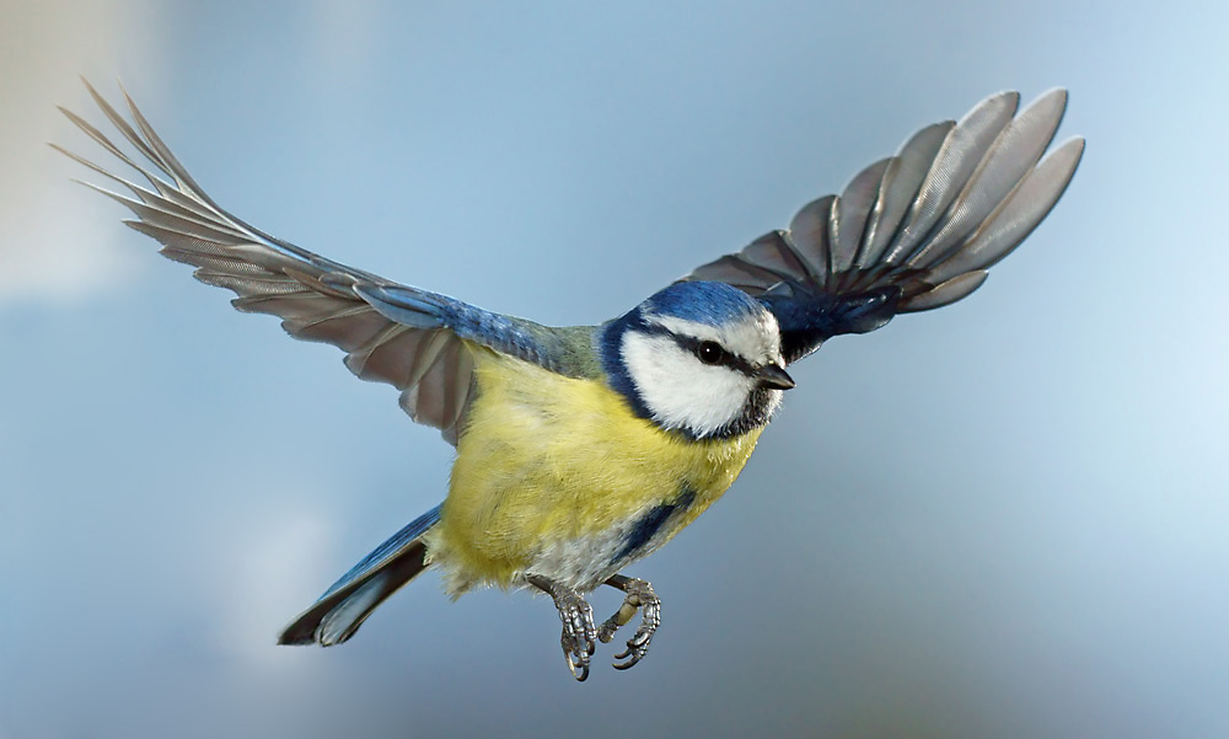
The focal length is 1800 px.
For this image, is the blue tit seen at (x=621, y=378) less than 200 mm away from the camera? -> No
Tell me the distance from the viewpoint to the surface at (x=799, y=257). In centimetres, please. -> 33.0 cm
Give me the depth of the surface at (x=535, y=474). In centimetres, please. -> 28.1 cm
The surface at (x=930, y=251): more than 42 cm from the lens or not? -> No
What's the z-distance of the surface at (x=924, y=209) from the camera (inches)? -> 12.2 in
